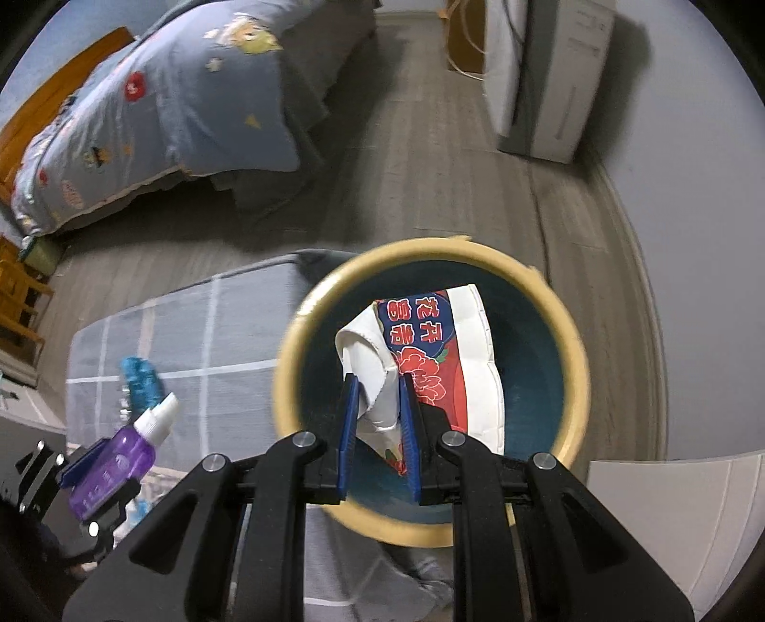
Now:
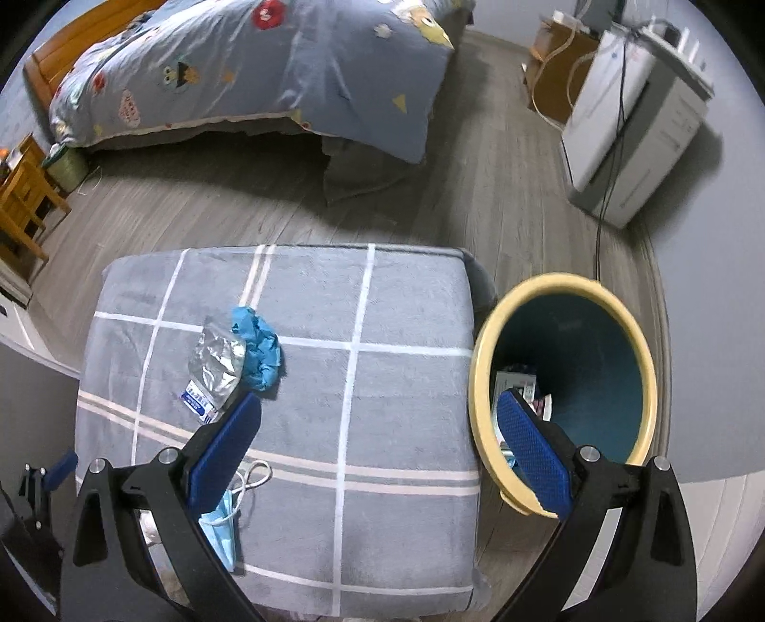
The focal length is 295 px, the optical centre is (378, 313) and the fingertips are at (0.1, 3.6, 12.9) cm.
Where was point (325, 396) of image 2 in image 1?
[190, 418]
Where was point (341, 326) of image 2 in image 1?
[197, 356]
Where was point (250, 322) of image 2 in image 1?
[132, 368]
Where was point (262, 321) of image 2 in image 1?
[146, 364]
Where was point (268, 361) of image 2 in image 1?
[151, 395]
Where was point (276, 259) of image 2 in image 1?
[157, 309]
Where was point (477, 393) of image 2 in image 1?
[279, 403]
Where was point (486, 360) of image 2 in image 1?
[285, 367]
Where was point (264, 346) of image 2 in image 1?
[146, 383]
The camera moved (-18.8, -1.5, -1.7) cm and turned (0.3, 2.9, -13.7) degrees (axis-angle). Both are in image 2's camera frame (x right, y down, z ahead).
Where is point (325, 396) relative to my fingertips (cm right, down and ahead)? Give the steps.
In image 1: (190, 418)
Lens distortion: too large to triangulate
Depth ≈ 26.3 cm
Right of the camera ≈ -4.9 cm
Down from the camera ≈ 7.7 cm
From the fingertips = (right, down, depth) - fingertips = (-4.9, 7.7, 26.3) - (0.1, 3.6, 12.9) = (-5.0, 4.1, 13.4) cm
Between the fingers? no
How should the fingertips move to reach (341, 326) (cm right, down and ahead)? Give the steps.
In image 1: (197, 356)
Lens distortion: too large to triangulate
Depth ≈ 29.1 cm
Right of the camera = (x - centre x) × depth / focal length = (341 - 378) × 29.1 / 295 = -3.6 cm
Down from the camera = (y - centre y) × depth / focal length = (326 - 313) × 29.1 / 295 = 1.3 cm
From the fingertips = (right, down, depth) - fingertips = (-3.6, 1.3, 29.1) - (0.1, 3.6, 12.9) = (-3.7, -2.3, 16.2) cm
Between the fingers? no
